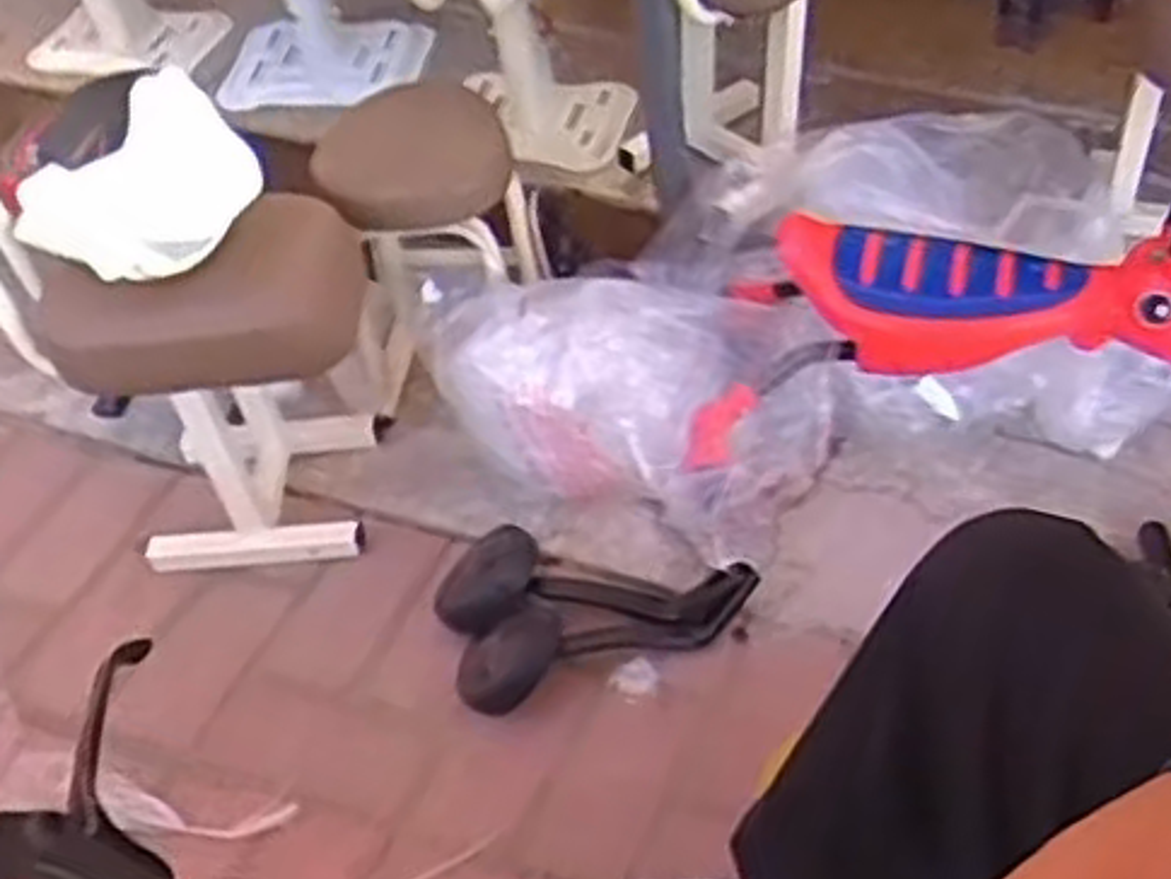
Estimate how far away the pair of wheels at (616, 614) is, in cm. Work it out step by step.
Opposite edges: (455, 679), (759, 576)
Real span ~ 29.1 cm
Apparent span = sqrt((759 - 455)**2 + (679 - 576)**2) = 321 px
Focal length ~ 1370 px
Distance from the camera = focal length * real span / apparent span = 1370 * 29.1 / 321 = 124.2 cm
